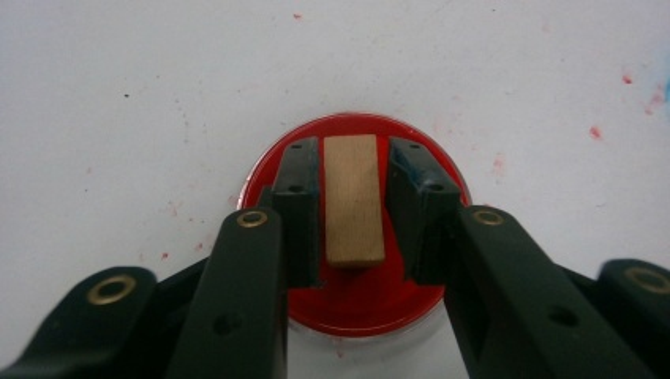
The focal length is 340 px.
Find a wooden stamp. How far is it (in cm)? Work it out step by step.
Position in the image: (354, 196)
Opposite edges: (349, 136), (356, 267)
Size in pixels = sqrt((356 - 349)^2 + (267 - 136)^2) = 131 px
Actual size ≈ 3.9 cm
Depth = focal length * actual size / size in pixels = 340 * 3.9 / 131 = 10.1 cm
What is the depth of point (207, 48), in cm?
15.6
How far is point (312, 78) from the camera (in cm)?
14.8
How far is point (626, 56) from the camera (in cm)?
14.3
